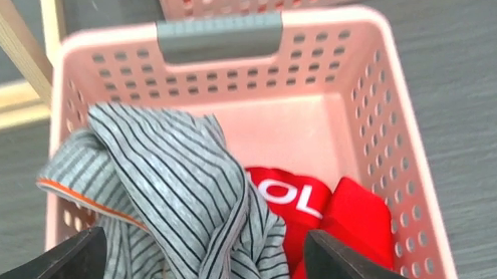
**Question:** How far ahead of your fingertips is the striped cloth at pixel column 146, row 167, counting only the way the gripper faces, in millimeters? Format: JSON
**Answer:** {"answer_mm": 66}

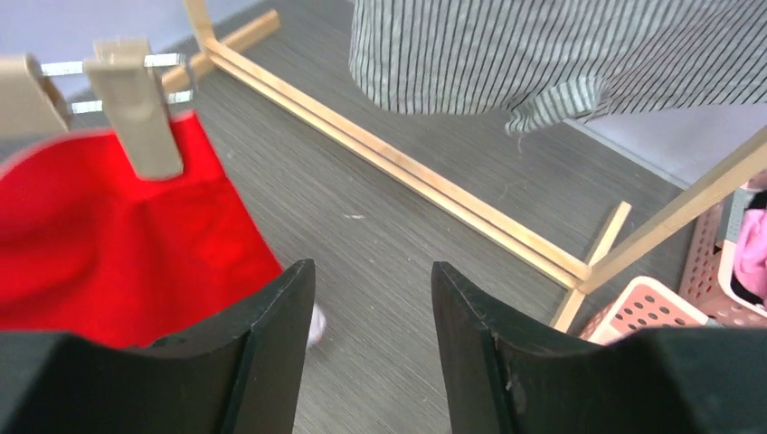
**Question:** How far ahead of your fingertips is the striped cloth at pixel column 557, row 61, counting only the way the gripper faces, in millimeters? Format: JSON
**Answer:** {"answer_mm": 157}

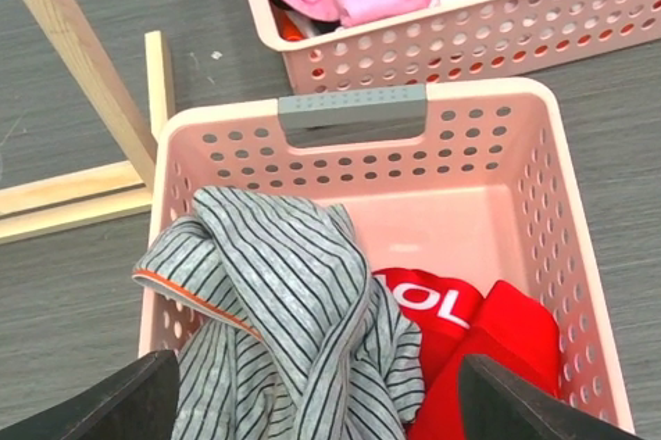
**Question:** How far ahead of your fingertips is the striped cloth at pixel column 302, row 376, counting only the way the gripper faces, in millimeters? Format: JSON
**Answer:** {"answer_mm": 47}

